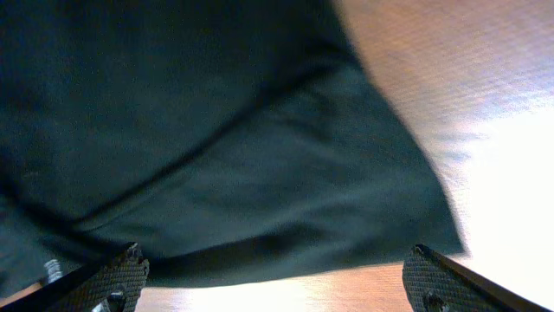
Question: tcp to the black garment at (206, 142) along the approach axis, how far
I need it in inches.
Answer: 4.1in ahead.

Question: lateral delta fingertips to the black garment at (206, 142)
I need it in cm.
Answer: Maybe 4.6cm to the left.

